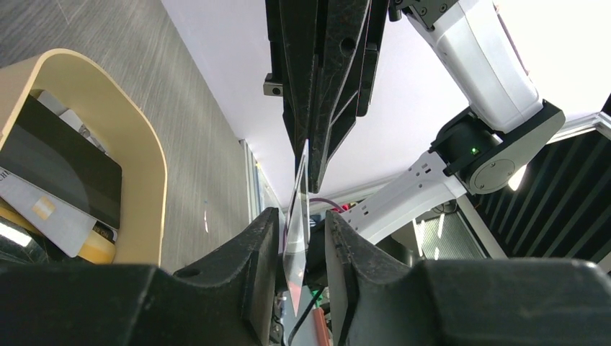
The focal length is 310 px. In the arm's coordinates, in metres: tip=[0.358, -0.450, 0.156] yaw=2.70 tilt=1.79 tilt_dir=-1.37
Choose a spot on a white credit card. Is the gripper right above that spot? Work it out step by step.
White credit card: pixel (62, 223)
Going straight down, the gripper lands at: (52, 300)
Error right in the image: about -0.035 m (as if seen from straight overhead; perspective puts the point's pixel right of the landing spot)
Error up in the image: about 0.003 m
Image right, in the arm's axes = (cos(yaw), sin(yaw)) = (cos(2.70), sin(2.70)) = (-0.904, 0.427)
Image up, in the arm's axes = (-sin(yaw), cos(yaw)) = (-0.427, -0.904)
Move = error right * image right + error up * image up = -0.035 * (-0.904, 0.427) + 0.003 * (-0.427, -0.904) = (0.030, -0.018) m
Goal = tip + move = (0.358, -0.450) + (0.030, -0.018) = (0.388, -0.468) m
Distance to move = sqrt(0.030^2 + (-0.018)^2) = 0.035 m
Lined up (within 0.02 m)? 0.035 >= 0.02, so no
